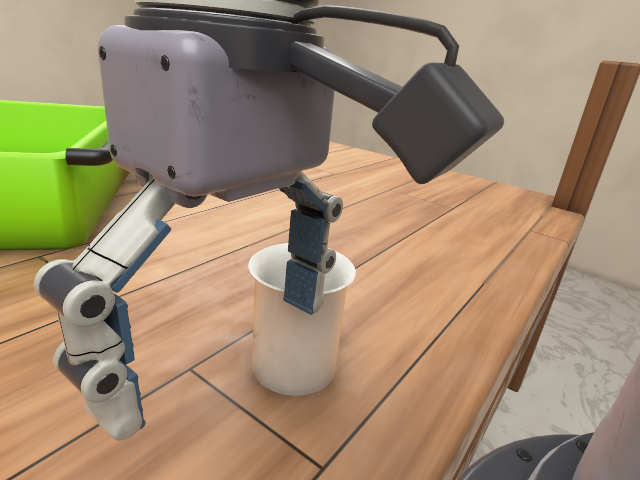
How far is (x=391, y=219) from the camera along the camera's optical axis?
67.4 cm

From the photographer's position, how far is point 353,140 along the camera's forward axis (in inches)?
123.37

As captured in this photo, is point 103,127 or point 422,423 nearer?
point 422,423

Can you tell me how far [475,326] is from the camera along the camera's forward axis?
419 millimetres

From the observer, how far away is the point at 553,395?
1496 mm

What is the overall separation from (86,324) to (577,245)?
2.778m

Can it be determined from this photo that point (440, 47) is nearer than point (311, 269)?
No

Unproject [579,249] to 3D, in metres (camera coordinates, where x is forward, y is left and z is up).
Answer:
(2.430, -1.497, -0.055)

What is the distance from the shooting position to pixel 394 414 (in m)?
0.306

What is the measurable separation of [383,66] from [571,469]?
9.829 ft

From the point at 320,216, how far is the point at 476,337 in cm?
25.1

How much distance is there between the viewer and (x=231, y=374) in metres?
0.327

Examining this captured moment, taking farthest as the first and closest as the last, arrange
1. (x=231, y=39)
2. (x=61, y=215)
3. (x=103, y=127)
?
(x=103, y=127) > (x=61, y=215) > (x=231, y=39)

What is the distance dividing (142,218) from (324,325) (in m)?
0.177

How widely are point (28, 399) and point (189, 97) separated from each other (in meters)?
0.275

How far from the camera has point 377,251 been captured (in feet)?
1.832

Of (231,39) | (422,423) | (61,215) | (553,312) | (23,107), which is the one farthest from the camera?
(553,312)

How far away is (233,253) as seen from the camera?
51.4 centimetres

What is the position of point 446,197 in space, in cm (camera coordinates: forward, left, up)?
(81.3, -24.4, 8.2)

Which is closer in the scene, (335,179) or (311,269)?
(311,269)

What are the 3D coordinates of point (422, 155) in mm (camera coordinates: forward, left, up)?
(112, -27, 22)

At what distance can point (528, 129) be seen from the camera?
7.928 ft

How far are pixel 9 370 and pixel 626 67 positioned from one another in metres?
0.916
